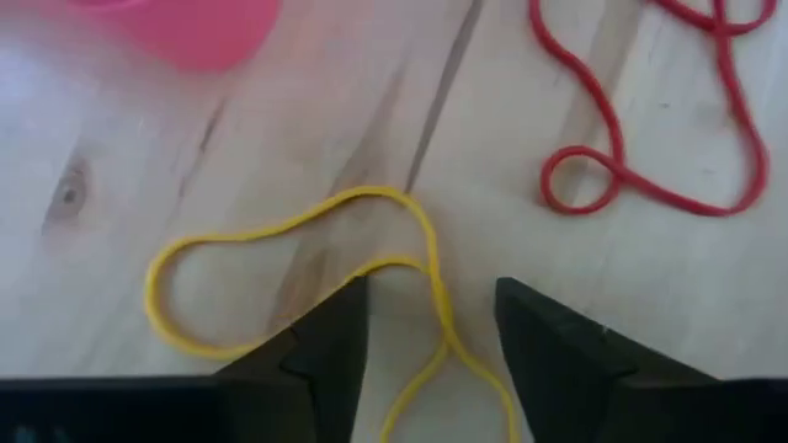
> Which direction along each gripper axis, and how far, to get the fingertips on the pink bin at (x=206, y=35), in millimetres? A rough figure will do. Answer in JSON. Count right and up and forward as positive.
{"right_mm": -58, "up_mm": 67, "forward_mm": 13}
